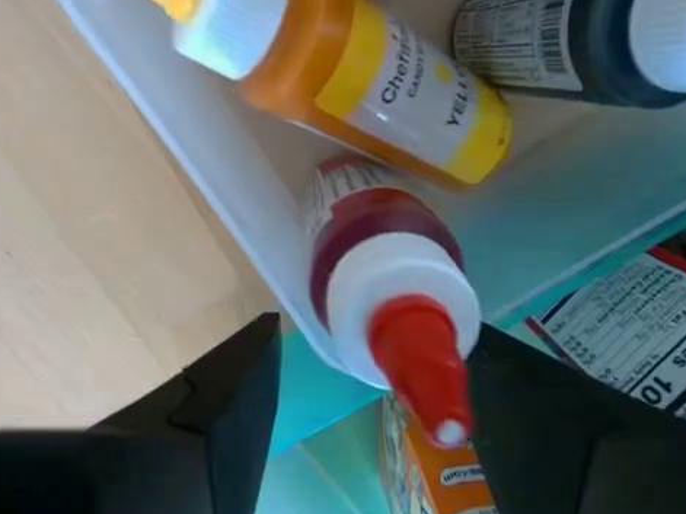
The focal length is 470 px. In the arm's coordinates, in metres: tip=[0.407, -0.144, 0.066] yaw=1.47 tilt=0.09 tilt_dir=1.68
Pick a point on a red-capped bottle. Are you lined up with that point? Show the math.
Red-capped bottle: pixel (393, 296)
Spot straight below the gripper: (337, 238)
Offset right in the image ≈ -0.001 m
Offset up in the image ≈ 0.021 m, ignoring height (the point only appears below the landing spot because of the viewpoint)
Image right, in the arm's axes = (cos(yaw), sin(yaw)) = (cos(1.47), sin(1.47)) = (0.101, 0.995)
Image up, in the arm's axes = (-sin(yaw), cos(yaw)) = (-0.995, 0.101)
Move = offset right × image right + offset up × image up = -0.001 × (0.101, 0.995) + 0.021 × (-0.995, 0.101) = (-0.021, 0.001) m
Goal = tip + move = (0.407, -0.144) + (-0.021, 0.001) = (0.386, -0.143) m
Distance to move = √((-0.021)² + 0.001²) = 0.021 m
Lined up (within 0.02 m)? 0.021 ≥ 0.02, so no
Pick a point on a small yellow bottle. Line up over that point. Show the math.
Small yellow bottle: pixel (329, 61)
Spot straight below the gripper: (337, 238)
Offset right in the image ≈ -0.007 m
Offset up in the image ≈ 0.060 m
Image right, in the arm's axes = (cos(yaw), sin(yaw)) = (cos(1.47), sin(1.47)) = (0.101, 0.995)
Image up, in the arm's axes = (-sin(yaw), cos(yaw)) = (-0.995, 0.101)
Move = offset right × image right + offset up × image up = -0.007 × (0.101, 0.995) + 0.060 × (-0.995, 0.101) = (-0.060, -0.001) m
Goal = tip + move = (0.407, -0.144) + (-0.060, -0.001) = (0.347, -0.145) m
Distance to move = √((-0.060)² + (-0.001)²) = 0.060 m
Lined up before the move (within 0.02 m)? 0.060 ≥ 0.02, so no
